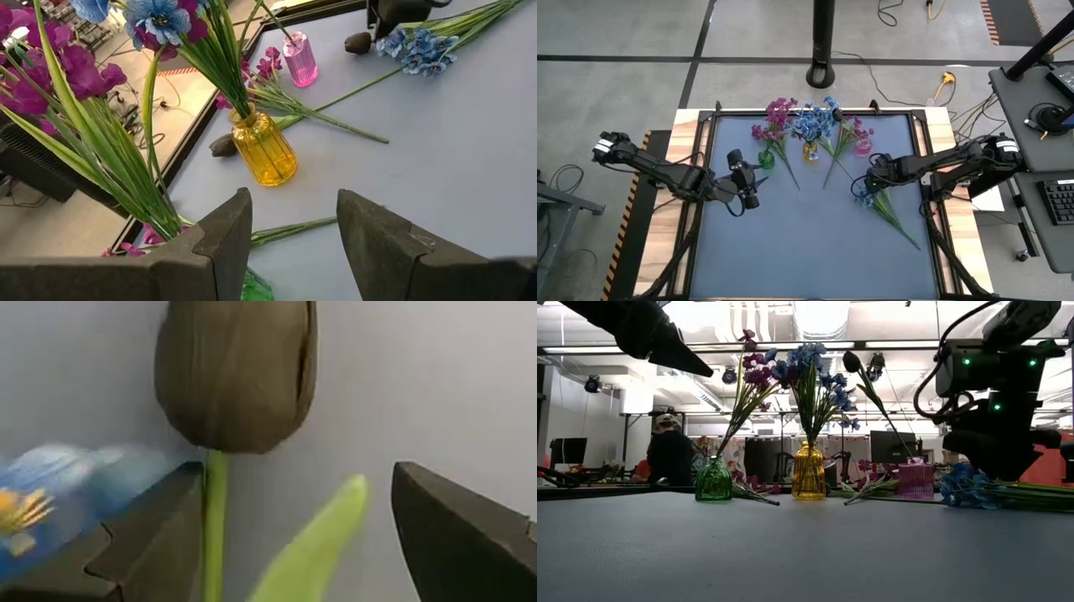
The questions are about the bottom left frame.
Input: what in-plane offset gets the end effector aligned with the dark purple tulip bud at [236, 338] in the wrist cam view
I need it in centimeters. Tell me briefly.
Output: Correction is 1.6 centimeters left and 3.6 centimeters up.
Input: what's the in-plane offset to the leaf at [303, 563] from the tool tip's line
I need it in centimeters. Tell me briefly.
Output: I'd say 0.1 centimeters left and 2.5 centimeters down.
